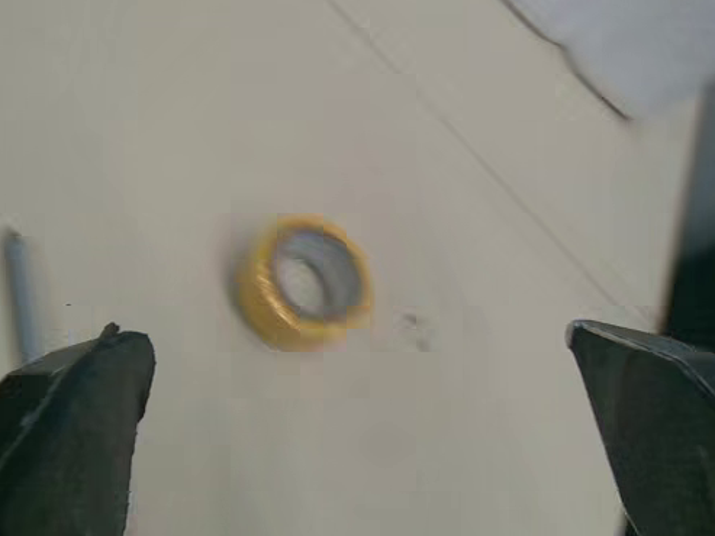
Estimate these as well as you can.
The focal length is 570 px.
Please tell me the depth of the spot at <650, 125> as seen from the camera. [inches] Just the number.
18.0
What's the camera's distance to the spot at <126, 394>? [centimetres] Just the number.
8.4
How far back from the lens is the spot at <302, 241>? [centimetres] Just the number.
20.9
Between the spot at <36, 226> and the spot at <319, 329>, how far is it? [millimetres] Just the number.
94
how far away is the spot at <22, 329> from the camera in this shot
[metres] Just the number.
0.154
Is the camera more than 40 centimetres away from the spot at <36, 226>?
no
